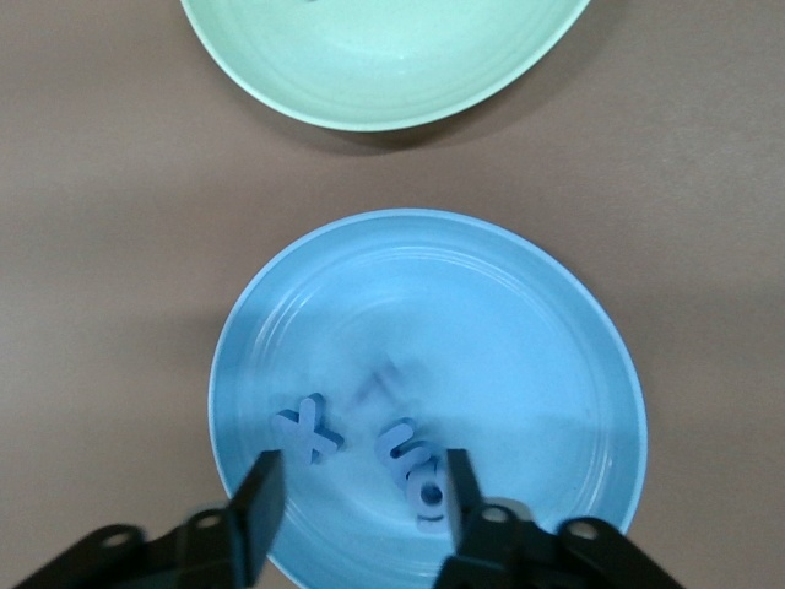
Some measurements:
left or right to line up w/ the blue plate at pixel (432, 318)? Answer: right
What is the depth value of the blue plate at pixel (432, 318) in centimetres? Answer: 22.8 cm
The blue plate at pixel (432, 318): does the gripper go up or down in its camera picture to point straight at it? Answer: up
